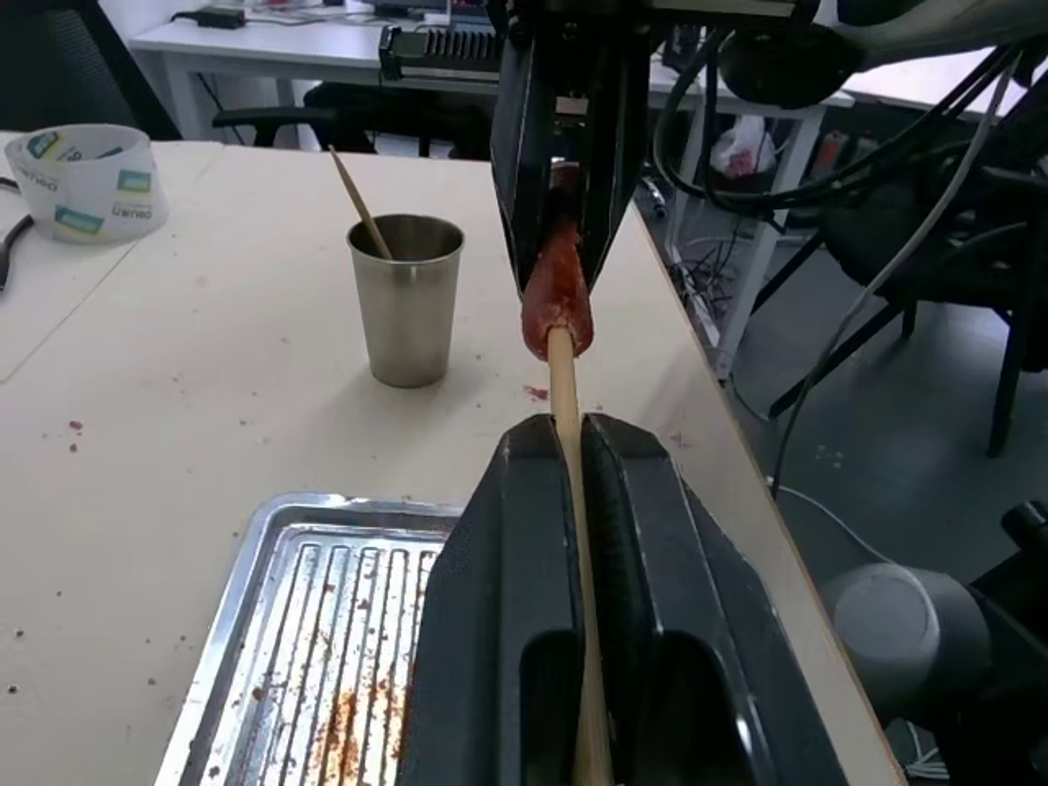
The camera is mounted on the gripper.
Q1. Shifting my gaze from the cup to the tape roll in this shot, do my eyes move left or right?
1: right 2: left
A1. 2

Q2. To move the view from the cup over to the tape roll, should the frame pan right or left?
1: left 2: right
A2. 1

